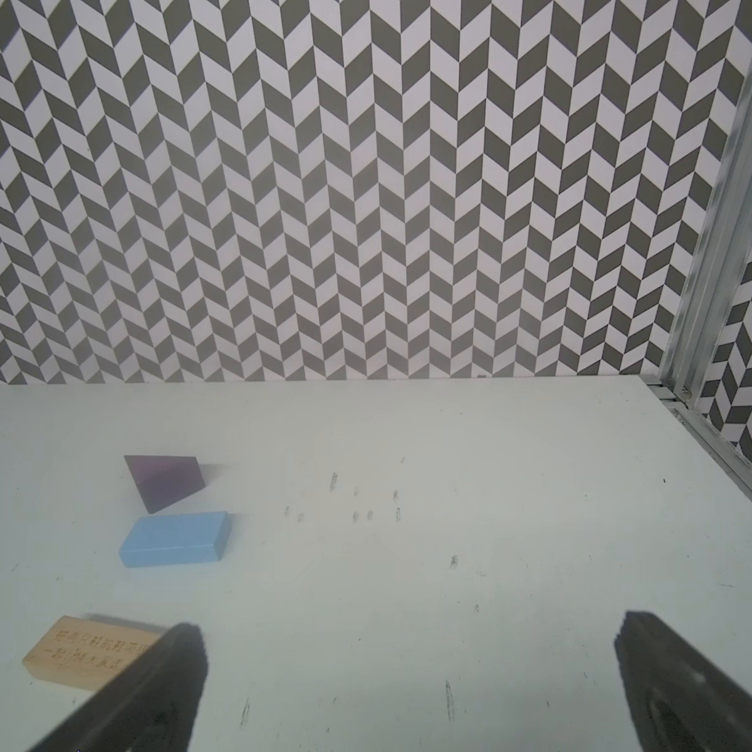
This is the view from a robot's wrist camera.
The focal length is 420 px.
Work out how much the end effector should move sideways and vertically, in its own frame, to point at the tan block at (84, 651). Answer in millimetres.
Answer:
150 mm left / 128 mm down
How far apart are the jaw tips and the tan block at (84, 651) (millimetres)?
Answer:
211 mm
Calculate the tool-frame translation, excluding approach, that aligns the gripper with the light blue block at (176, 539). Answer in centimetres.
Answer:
12.4 cm left / 11.8 cm down
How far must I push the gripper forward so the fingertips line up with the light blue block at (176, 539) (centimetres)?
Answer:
13.8 cm
